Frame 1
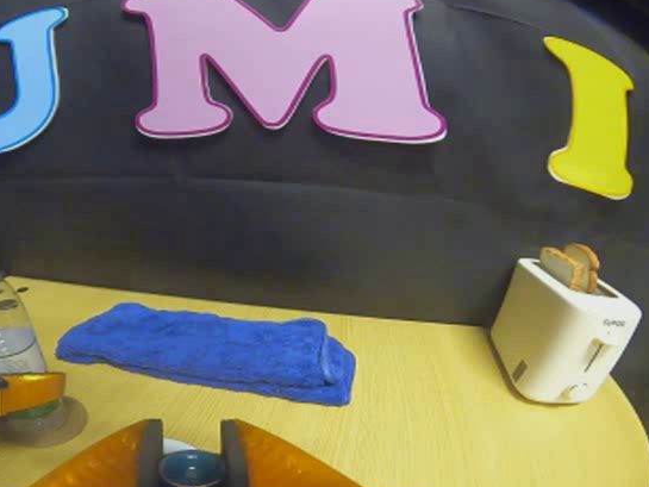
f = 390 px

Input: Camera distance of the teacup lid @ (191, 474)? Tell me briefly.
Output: Maybe 8.9 cm.
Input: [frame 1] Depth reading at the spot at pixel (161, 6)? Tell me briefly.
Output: Close to 38.0 cm.
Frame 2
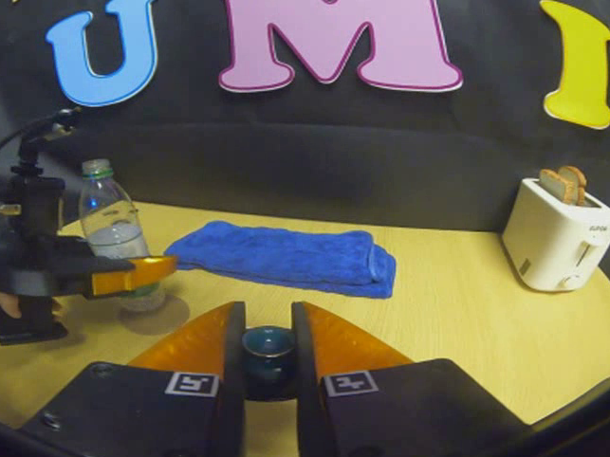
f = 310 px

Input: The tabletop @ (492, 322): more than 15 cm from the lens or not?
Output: yes
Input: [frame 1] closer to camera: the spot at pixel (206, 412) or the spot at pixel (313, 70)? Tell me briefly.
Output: The spot at pixel (206, 412) is nearer.
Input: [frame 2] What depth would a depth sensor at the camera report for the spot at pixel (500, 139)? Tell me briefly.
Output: It's 40.9 cm away.
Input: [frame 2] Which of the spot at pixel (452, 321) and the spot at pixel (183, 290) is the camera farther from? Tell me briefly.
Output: The spot at pixel (183, 290) is further.
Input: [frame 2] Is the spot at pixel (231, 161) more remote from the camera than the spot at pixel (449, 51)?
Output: yes
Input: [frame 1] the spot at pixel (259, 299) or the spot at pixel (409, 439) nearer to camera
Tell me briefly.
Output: The spot at pixel (409, 439) is the nearer one.
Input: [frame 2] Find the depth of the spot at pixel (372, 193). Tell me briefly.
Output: Close to 53.0 cm.
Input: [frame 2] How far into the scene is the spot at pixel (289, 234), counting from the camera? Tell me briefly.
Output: Around 52.7 cm.
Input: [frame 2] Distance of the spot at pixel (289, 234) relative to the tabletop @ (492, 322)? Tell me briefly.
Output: Looks like 36.8 cm.
